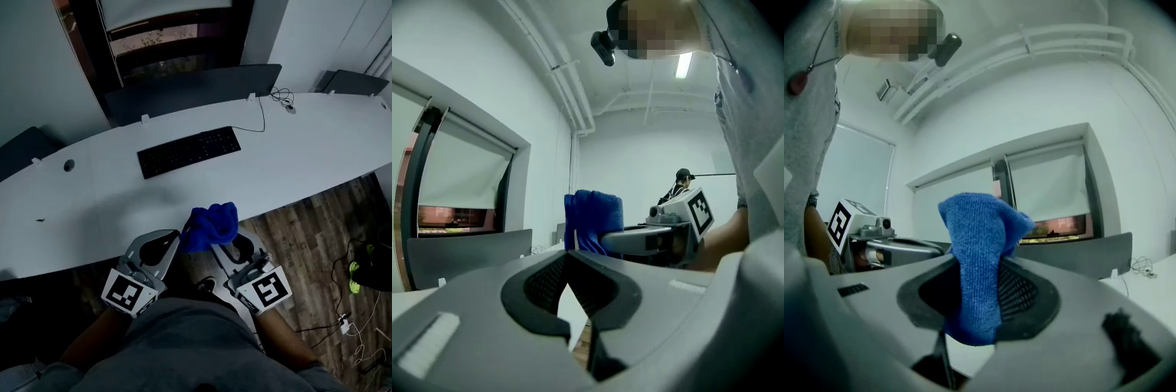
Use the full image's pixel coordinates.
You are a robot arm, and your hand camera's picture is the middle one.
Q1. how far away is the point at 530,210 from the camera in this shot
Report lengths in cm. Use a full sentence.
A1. The distance between the camera and the point at 530,210 comes out to 94cm.

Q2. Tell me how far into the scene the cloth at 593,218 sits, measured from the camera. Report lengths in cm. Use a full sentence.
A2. The cloth at 593,218 lies at roughly 15cm from the camera.

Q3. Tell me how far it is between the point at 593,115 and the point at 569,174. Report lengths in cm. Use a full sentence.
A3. distance from the point at 593,115 to the point at 569,174 is roughly 149cm

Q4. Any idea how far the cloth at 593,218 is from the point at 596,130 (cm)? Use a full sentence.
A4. The straight-line distance between the cloth at 593,218 and the point at 596,130 is 251cm.

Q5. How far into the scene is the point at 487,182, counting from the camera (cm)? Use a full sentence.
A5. The distance from the camera to the point at 487,182 is 77cm.

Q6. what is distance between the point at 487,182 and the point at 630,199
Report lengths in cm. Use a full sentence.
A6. A string stretched from the point at 487,182 to the point at 630,199 would measure 200cm.

